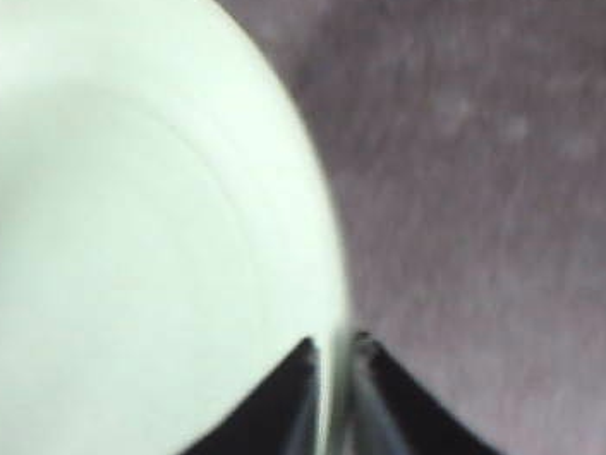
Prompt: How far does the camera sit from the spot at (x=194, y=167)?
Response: It's roughly 0.170 metres from the lens.

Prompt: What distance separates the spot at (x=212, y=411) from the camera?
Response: That's 0.171 metres.

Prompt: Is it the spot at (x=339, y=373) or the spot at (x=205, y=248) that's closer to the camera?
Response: The spot at (x=339, y=373) is nearer.

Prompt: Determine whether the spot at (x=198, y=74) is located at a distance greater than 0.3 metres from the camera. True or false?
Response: false

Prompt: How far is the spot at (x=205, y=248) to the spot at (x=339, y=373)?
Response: roughly 0.055 metres

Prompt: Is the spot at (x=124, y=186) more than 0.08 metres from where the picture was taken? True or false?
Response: true

